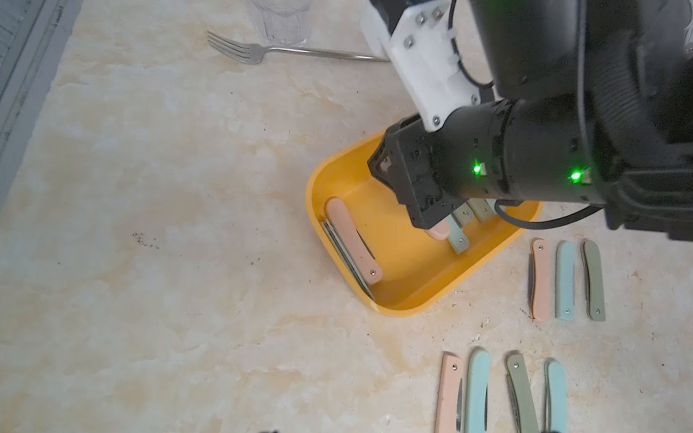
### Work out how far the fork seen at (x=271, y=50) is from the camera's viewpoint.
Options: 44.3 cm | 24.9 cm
44.3 cm

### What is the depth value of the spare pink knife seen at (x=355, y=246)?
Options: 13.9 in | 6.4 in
13.9 in

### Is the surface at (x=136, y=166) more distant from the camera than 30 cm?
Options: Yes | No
Yes

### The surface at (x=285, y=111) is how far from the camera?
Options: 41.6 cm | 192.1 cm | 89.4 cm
41.6 cm

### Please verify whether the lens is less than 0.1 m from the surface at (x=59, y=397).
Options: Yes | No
No

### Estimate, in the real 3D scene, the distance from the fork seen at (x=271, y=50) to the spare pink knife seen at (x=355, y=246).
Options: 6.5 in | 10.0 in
10.0 in

